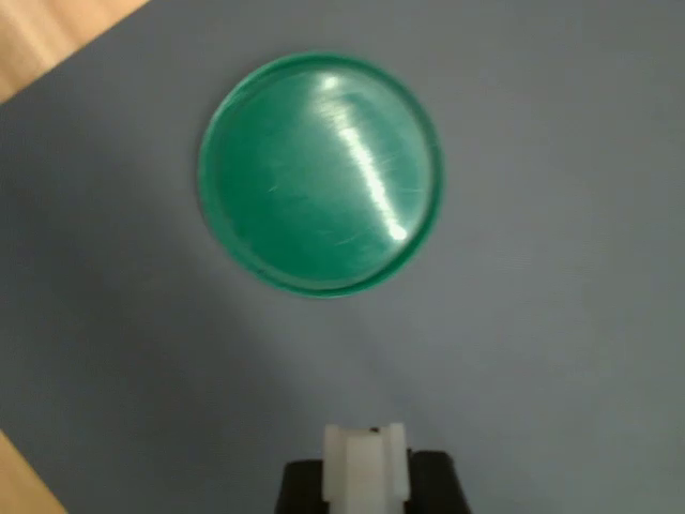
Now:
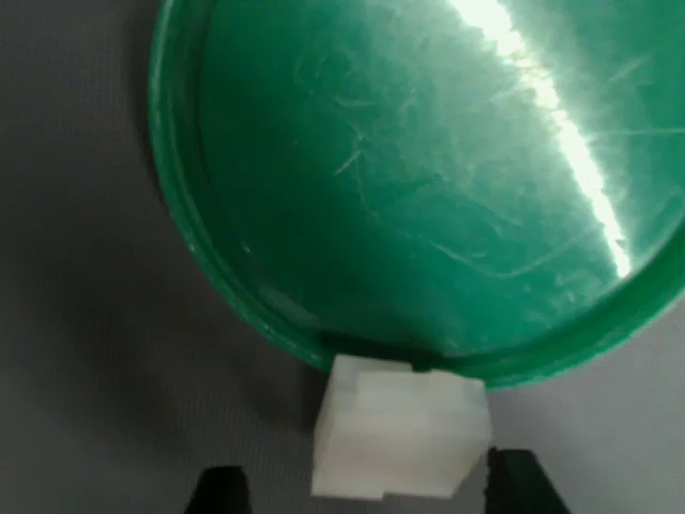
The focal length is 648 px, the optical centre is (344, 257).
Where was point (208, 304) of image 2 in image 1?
[206, 247]
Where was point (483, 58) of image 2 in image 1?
[332, 147]
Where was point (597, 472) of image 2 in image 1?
[386, 360]
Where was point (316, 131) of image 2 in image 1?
[262, 171]
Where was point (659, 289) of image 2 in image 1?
[404, 255]
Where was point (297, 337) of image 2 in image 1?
[244, 263]
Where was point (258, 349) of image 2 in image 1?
[226, 272]
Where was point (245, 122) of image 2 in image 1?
[234, 165]
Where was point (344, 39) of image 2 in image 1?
[276, 137]
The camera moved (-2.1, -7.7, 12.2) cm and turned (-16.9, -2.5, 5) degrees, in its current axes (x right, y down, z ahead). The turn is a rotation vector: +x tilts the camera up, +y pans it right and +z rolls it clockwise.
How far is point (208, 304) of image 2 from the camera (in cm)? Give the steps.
In image 1: (206, 247)
Lens distortion: small
With the camera's turn undone = (206, 247) rotated by (16.9, 2.5, -5) degrees = (221, 62)
Disparity in y = 62 - 304 = -242 px
Pixels from centre = 62 - 257 = -195 px
Depth = (focal length * move down - pixels from centre * move ahead) / disparity = (648 * (-7.7) - (-195) * 12.2) / (-242) = (-4989.6 - (-2379)) / (-242) = -2610.6 / (-242) = 10.8 cm
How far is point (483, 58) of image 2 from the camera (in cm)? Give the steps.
In image 1: (332, 147)
Lens distortion: small
With the camera's turn undone = (332, 147) rotated by (16.9, 2.5, -5) degrees = (341, -66)
Disparity in x = 341 - 483 = -142 px
Pixels from centre = 341 - 344 = -3 px
Depth = (focal length * move right - pixels from centre * move ahead) / disparity = (648 * (-2.1) - (-3) * 12.2) / (-142) = (-1360.8 - (-36.6)) / (-142) = -1324.2 / (-142) = 9.3 cm
